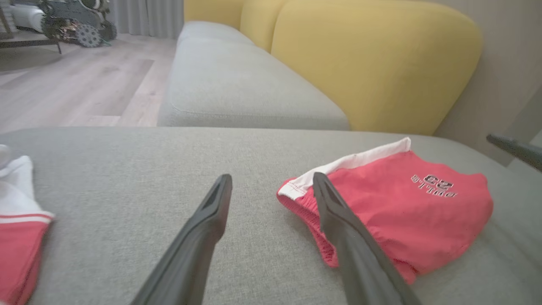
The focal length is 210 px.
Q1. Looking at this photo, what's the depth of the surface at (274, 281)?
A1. approximately 167 mm

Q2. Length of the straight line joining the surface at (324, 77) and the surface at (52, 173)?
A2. approximately 858 mm

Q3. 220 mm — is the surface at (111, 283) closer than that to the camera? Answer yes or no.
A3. yes

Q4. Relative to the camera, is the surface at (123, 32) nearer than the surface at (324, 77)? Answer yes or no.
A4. no

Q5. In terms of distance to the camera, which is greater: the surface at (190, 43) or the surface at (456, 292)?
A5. the surface at (190, 43)

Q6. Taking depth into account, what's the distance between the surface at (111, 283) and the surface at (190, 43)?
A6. approximately 1195 mm

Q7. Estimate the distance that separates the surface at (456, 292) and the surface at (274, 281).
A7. approximately 178 mm

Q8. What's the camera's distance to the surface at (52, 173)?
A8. approximately 218 mm

